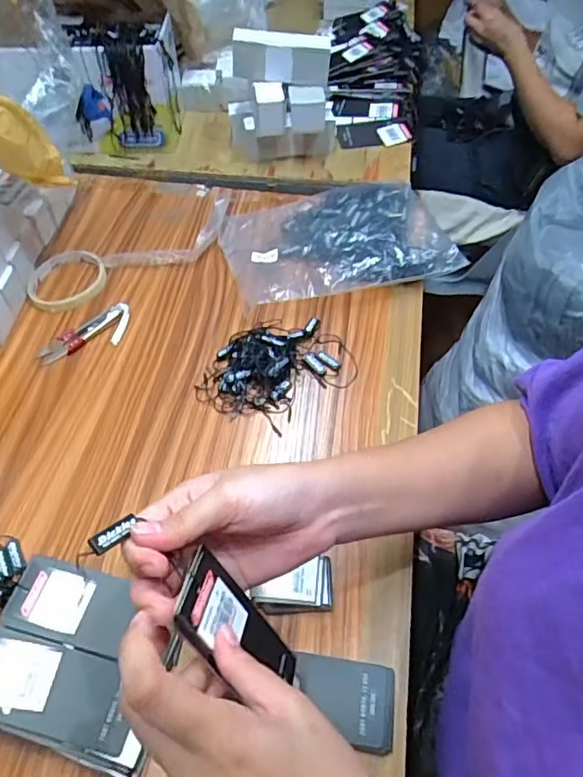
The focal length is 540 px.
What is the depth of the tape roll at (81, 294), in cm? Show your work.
Edges: (28, 282), (106, 282)
Physical size ~ 8.7 cm
Apparent size = 106 - 28 = 78 px
Depth = focal length * physical size / apparent size = 540 * 8.7 / 78 = 60.2 cm
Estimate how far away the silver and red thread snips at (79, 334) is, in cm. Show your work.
Edges: (41, 363), (130, 312)
Physical size ~ 10.7 cm
Apparent size = sqrt((130 - 41)**2 + (363 - 312)**2) = 103 px
Depth = focal length * physical size / apparent size = 540 * 10.7 / 103 = 56.1 cm
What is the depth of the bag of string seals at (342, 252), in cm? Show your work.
Edges: (224, 257), (436, 222)
Physical size ~ 25.0 cm
Apparent size = sqrt((436 - 224)**2 + (257 - 222)**2) = 215 px
Depth = focal length * physical size / apparent size = 540 * 25.0 / 215 = 62.8 cm
